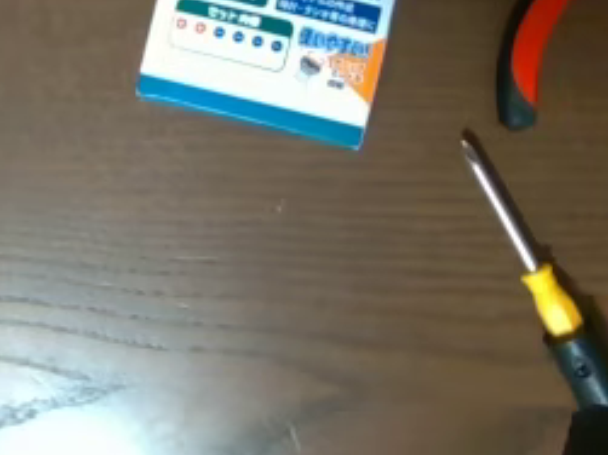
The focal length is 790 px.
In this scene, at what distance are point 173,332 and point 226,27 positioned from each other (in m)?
0.110

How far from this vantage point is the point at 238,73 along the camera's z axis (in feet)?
0.825

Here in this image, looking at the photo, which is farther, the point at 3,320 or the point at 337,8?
the point at 3,320

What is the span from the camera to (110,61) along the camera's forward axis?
0.879 feet

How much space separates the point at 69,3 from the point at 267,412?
16.3 cm

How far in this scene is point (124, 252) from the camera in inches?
10.91

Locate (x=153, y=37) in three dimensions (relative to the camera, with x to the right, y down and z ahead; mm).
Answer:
(-49, -62, 248)

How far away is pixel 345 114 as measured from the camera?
0.843 feet

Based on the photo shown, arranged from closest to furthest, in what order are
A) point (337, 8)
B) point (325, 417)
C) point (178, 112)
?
point (337, 8) < point (178, 112) < point (325, 417)

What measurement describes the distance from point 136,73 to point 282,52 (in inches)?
2.15

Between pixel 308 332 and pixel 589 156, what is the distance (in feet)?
0.376

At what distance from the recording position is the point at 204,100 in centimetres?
25.2

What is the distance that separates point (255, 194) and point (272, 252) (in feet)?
0.071

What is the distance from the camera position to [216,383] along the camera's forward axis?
0.942 feet

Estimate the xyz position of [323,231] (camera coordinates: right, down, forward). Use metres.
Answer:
(0.006, 0.001, 0.283)

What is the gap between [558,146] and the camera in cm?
28.7

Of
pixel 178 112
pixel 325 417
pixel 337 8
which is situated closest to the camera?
pixel 337 8

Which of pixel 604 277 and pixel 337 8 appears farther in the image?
pixel 604 277

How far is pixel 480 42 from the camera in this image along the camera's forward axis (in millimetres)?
279

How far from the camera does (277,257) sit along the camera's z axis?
0.283 m

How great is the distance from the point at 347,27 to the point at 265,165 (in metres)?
0.057

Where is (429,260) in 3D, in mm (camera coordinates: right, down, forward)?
(43, 11, 288)
